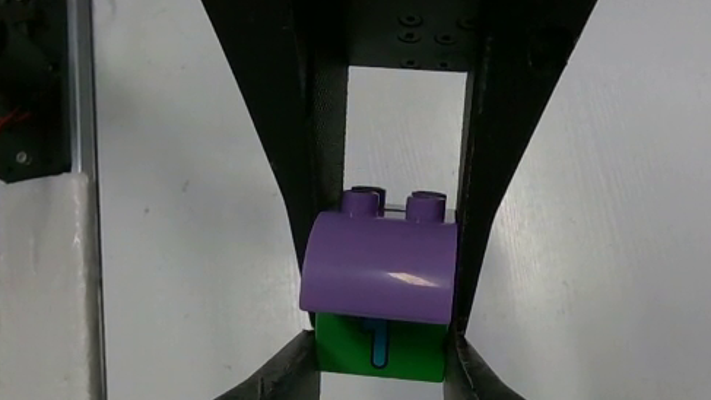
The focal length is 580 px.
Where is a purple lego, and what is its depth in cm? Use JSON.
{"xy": [377, 270], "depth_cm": 12.1}
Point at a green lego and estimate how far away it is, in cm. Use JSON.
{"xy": [380, 349], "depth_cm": 13.7}
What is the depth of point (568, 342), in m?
0.429
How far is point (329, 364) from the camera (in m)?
0.139
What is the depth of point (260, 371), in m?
0.115
